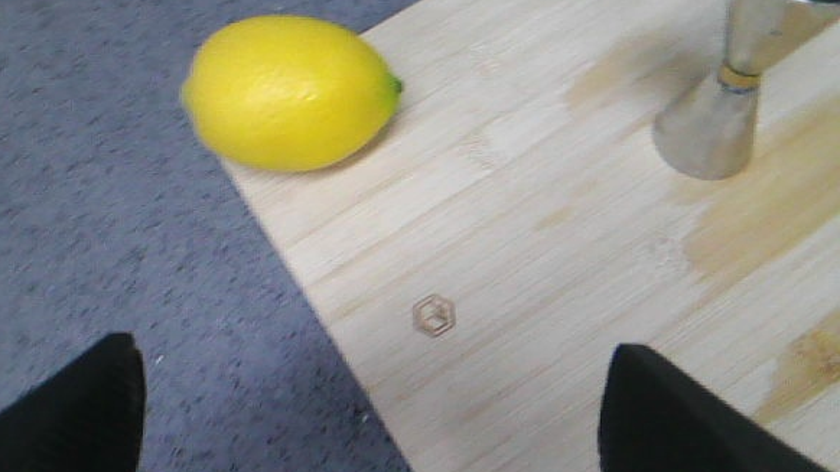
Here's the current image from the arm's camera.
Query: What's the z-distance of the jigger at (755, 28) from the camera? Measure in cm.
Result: Approx. 22.6cm
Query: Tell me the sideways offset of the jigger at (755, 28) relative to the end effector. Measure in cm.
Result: 12.1cm right
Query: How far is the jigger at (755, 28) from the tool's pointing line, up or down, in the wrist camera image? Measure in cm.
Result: 3.9cm up
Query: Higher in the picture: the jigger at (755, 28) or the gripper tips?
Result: The jigger at (755, 28)
